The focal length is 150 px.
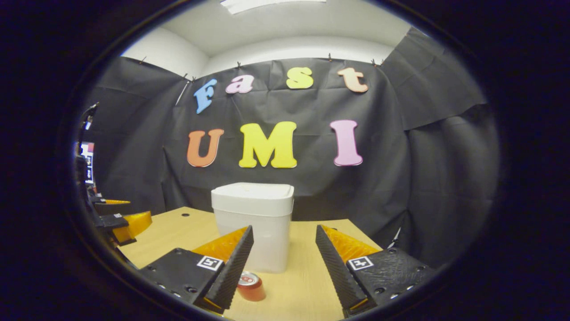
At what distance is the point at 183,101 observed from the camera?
92.2cm

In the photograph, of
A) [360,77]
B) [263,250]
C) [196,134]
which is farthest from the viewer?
[196,134]

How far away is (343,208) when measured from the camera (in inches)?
29.79

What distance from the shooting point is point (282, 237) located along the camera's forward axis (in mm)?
300

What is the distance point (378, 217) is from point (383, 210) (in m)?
0.057

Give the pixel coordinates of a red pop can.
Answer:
(250,286)

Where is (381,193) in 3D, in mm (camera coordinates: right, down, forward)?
(558, 190, 690)

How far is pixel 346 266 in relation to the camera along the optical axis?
0.205 feet

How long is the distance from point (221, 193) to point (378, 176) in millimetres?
800

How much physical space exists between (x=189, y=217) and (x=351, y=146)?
1.067 meters

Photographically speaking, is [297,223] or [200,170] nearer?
[297,223]

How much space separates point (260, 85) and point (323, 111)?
0.524 metres

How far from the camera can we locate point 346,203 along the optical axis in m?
0.751

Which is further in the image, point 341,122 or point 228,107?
point 228,107

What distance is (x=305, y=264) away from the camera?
36.6cm

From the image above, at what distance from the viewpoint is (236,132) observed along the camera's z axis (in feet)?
2.874

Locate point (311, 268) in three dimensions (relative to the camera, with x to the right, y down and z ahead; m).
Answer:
(0.077, 0.381, 0.340)

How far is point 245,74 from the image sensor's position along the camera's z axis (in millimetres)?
918
